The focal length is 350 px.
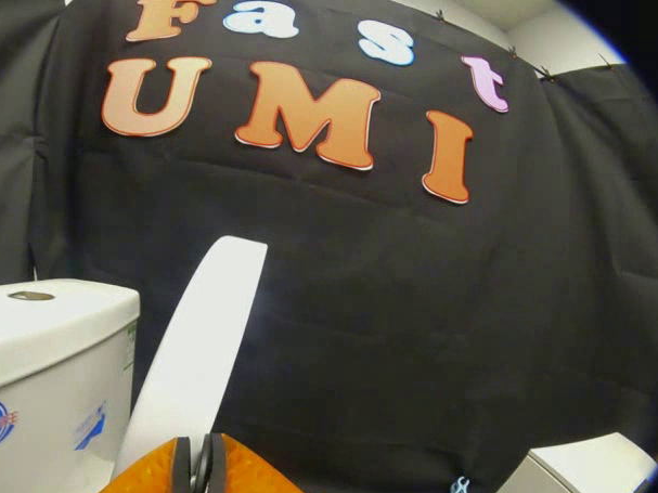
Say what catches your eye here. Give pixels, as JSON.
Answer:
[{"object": "raised toilet lid", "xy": [197, 351]}]

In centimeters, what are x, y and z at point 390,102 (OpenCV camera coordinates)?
(25.4, -56.1, 112.6)

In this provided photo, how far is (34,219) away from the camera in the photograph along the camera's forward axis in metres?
0.910

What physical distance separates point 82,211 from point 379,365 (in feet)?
3.824

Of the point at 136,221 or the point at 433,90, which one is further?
the point at 433,90

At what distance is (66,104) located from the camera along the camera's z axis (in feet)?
3.199

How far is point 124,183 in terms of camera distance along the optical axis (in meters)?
1.009

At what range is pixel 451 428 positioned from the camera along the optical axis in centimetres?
113.8

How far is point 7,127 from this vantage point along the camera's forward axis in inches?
30.81

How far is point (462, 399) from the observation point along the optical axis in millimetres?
1141

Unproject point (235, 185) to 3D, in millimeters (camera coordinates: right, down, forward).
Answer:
(-270, -215, 1039)

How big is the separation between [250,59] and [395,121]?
534 mm

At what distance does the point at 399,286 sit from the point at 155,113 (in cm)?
101.5

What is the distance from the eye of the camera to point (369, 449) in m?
1.091

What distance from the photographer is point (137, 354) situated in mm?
989

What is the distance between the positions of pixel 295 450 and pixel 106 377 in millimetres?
967

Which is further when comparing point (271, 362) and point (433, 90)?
point (433, 90)
